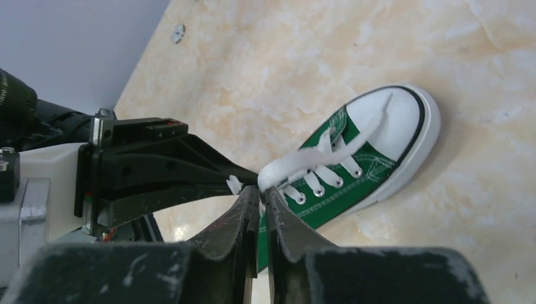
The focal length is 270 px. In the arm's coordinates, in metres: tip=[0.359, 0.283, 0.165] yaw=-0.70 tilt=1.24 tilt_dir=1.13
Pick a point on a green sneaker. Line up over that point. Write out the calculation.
Green sneaker: pixel (359, 158)
Going straight down, the gripper lands at: (338, 206)
Gap right in the picture ~ 0.026 m
Gap up in the picture ~ 0.036 m
Picture right, in the arm's axes = (cos(yaw), sin(yaw)) = (cos(-0.70), sin(-0.70)) = (0.765, -0.644)
Picture up, in the arm's axes = (-sin(yaw), cos(yaw)) = (0.644, 0.765)
Move = gap right * picture right + gap up * picture up = 0.026 * (0.765, -0.644) + 0.036 * (0.644, 0.765) = (0.043, 0.011) m
Target = tip + move = (0.359, 0.283) + (0.043, 0.011) = (0.402, 0.294) m
Distance to move = sqrt(0.043**2 + 0.011**2) = 0.044 m
Already lined up (within 0.02 m)? 0.044 >= 0.02, so no
